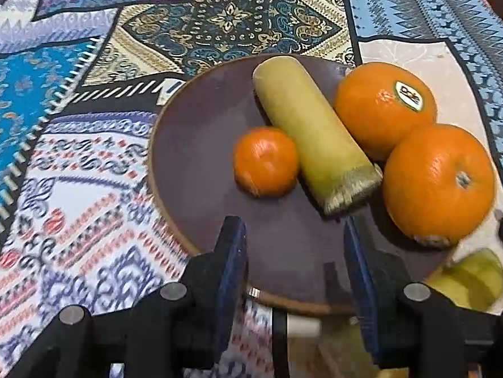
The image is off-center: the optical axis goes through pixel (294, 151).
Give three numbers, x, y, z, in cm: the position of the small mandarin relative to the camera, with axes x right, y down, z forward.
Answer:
(-1.6, 1.2, 17.5)
